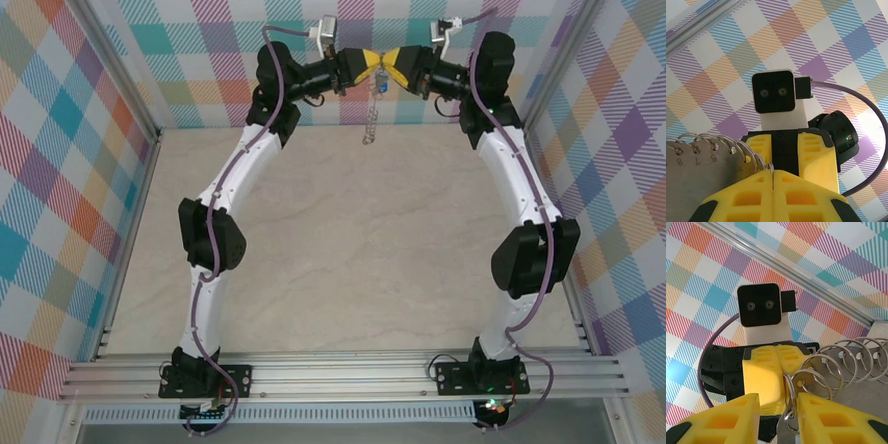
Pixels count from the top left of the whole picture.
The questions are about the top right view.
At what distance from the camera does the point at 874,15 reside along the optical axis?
607 mm

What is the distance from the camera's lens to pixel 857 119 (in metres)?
0.675

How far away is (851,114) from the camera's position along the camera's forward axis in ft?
2.197

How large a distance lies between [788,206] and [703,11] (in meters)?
0.616

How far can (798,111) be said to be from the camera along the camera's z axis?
196 millimetres

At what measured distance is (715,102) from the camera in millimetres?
621

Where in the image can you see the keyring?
(772, 167)

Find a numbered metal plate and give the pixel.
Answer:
(677,182)

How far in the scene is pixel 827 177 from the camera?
0.374 feet

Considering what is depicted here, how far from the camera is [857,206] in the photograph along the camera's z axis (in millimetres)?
747

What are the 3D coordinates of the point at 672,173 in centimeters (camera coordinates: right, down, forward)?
(-6.4, 3.8, 10.8)

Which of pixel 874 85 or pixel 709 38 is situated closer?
pixel 709 38

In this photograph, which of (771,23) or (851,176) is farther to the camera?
(851,176)

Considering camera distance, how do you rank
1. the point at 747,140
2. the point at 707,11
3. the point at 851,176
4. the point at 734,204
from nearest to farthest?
1. the point at 734,204
2. the point at 747,140
3. the point at 707,11
4. the point at 851,176

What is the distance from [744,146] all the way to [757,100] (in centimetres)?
8.1

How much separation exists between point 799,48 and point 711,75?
1.015ft

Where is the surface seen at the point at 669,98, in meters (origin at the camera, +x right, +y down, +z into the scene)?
(-0.368, -0.043, 0.603)

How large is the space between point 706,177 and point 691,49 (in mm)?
583

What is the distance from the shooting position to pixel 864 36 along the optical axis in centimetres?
61.7
